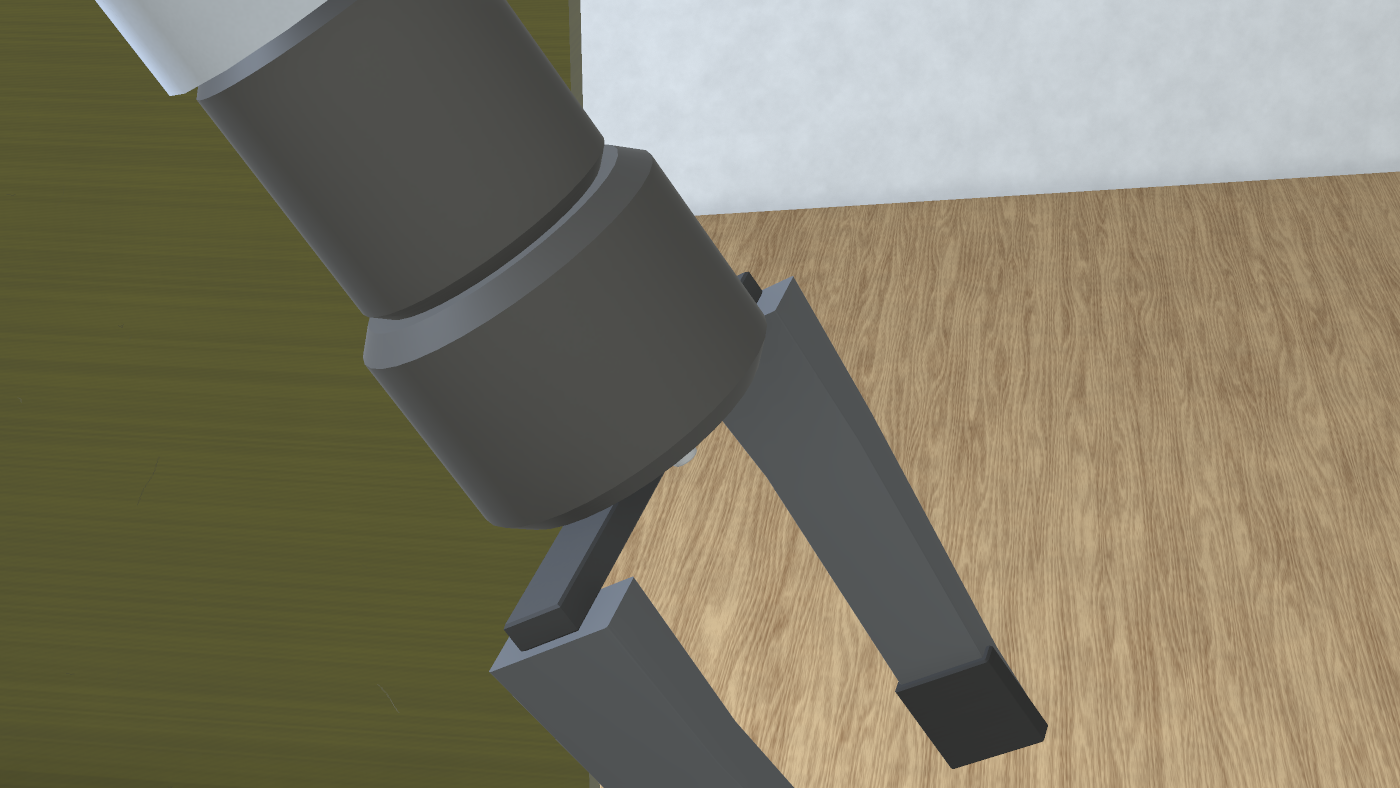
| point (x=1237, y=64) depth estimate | 3881 millimetres |
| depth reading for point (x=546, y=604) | 377 millimetres |
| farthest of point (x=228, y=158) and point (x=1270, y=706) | Point (x=1270, y=706) |
